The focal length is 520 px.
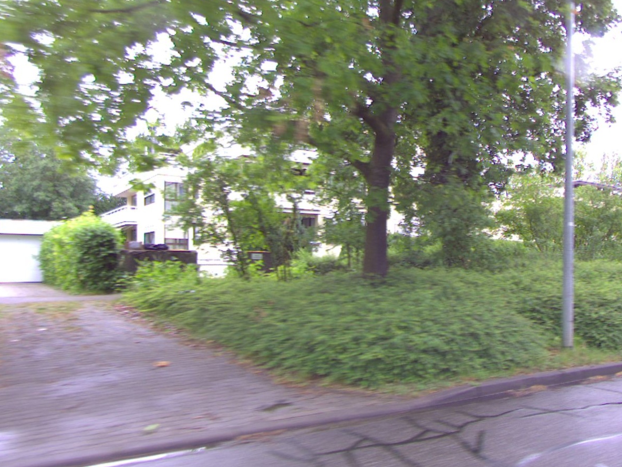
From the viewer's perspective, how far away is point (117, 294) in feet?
46.8

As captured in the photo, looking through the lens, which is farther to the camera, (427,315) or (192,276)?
(192,276)

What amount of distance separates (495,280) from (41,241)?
20283 mm

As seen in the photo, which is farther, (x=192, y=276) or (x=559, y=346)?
(x=192, y=276)

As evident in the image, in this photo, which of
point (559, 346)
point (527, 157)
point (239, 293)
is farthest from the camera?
point (239, 293)

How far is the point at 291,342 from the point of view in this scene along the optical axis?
7.26m

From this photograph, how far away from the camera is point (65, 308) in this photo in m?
12.1

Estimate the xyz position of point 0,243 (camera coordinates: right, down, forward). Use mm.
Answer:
(-13697, 468, 24183)

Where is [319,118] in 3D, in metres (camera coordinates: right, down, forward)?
(0.10, -1.18, 5.60)

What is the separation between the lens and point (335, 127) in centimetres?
644

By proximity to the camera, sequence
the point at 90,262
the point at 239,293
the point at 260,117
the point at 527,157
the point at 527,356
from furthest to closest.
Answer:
the point at 90,262, the point at 239,293, the point at 527,157, the point at 527,356, the point at 260,117

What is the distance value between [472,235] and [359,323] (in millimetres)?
6079

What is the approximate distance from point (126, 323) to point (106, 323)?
1.16ft

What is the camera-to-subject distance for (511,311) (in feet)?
28.5

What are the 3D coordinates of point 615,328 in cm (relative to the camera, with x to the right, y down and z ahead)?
(519, 155, 835)

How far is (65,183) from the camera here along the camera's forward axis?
46.6m

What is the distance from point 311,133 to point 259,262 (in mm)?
13406

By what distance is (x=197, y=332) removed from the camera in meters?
9.24

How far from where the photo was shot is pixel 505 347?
6.93 meters

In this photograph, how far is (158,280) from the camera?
13.3 meters

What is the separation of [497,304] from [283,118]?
516 centimetres

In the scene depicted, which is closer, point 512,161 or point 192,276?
point 512,161

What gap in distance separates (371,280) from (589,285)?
14.0 feet
